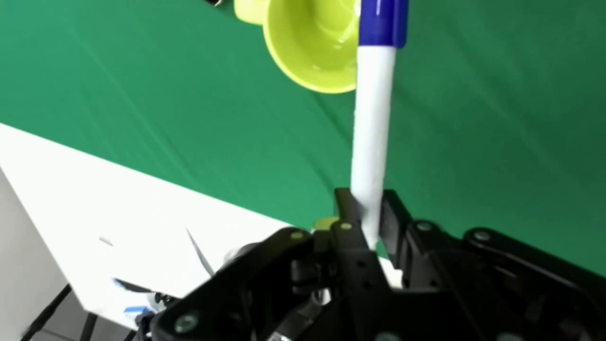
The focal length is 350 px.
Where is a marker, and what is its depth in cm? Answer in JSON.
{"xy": [373, 59], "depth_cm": 13.5}
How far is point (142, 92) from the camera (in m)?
0.423
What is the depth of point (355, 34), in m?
0.299
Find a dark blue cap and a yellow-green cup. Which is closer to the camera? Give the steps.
Dark blue cap: pixel (384, 14), depth ≈ 12.9 cm
Yellow-green cup: pixel (310, 26), depth ≈ 29.8 cm
Depths: 12.9 < 29.8
Closer to the camera: dark blue cap
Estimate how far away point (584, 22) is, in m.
0.256
